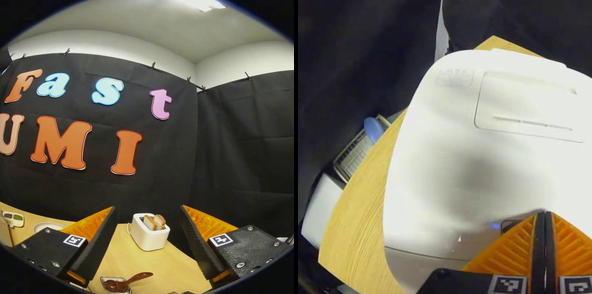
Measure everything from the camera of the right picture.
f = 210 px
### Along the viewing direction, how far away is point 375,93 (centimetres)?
81.3 centimetres

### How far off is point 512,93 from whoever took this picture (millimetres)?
198 millimetres

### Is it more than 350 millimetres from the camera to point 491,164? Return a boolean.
False

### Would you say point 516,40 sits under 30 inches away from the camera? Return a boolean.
True

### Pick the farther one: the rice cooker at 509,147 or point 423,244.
The rice cooker at 509,147

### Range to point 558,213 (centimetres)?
13.9 centimetres

